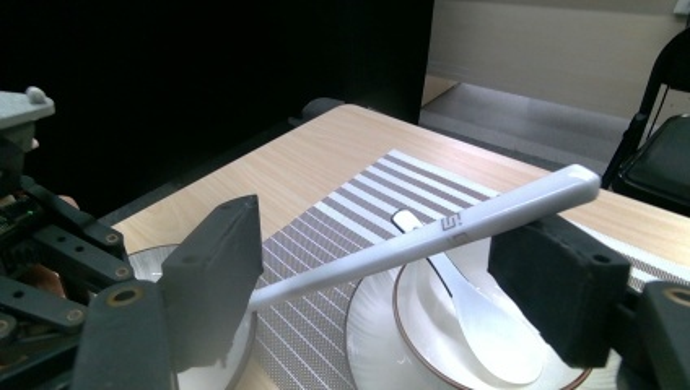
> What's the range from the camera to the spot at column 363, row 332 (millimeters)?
262 millimeters or so.
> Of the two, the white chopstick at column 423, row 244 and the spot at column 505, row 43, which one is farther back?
My answer is the spot at column 505, row 43.
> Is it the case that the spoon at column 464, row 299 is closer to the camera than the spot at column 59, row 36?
yes
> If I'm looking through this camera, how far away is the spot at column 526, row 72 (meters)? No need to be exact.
1.42 meters.
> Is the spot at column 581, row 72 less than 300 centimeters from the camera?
yes
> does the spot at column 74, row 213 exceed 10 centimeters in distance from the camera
yes
